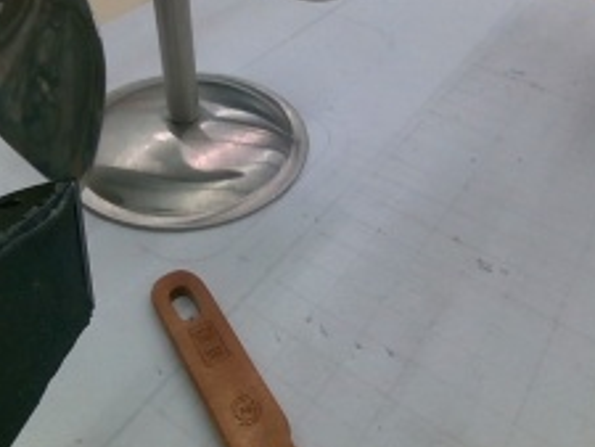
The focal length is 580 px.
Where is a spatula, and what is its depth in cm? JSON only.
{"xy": [239, 403], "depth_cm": 22.2}
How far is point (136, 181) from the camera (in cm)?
31.2
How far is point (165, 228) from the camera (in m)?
0.296
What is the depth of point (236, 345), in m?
0.242
